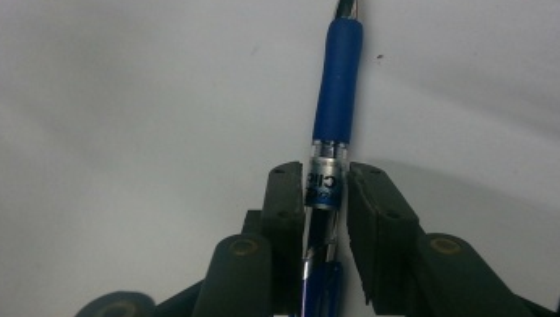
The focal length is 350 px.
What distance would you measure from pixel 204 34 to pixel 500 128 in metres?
0.107

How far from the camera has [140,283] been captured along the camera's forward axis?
0.456 feet

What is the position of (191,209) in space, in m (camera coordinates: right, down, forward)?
(-0.033, 0.019, 0.132)

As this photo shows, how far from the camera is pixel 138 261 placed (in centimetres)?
14.0

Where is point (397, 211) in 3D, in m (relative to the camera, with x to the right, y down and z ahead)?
(0.024, 0.011, 0.070)

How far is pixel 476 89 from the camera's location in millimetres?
96

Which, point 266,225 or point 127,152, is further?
point 127,152

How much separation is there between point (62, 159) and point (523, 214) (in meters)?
0.181

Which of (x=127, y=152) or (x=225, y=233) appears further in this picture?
(x=127, y=152)

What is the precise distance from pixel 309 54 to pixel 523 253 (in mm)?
86

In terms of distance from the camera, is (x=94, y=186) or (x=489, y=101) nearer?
(x=489, y=101)

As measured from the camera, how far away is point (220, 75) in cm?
13.4

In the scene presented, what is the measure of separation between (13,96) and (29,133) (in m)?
0.025

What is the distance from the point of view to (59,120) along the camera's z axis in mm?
169

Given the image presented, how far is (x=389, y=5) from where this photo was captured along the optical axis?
4.31 inches

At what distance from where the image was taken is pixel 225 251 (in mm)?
67

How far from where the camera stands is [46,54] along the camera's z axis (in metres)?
0.178

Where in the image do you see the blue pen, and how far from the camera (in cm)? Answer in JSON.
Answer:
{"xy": [334, 99], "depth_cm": 10.4}
